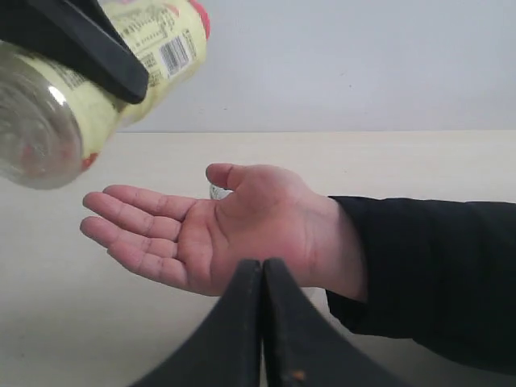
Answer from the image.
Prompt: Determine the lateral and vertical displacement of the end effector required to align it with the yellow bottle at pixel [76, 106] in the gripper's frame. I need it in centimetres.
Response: 6.2 cm left, then 4.9 cm up

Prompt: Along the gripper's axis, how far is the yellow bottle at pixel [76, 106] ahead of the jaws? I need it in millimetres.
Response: about 36 mm

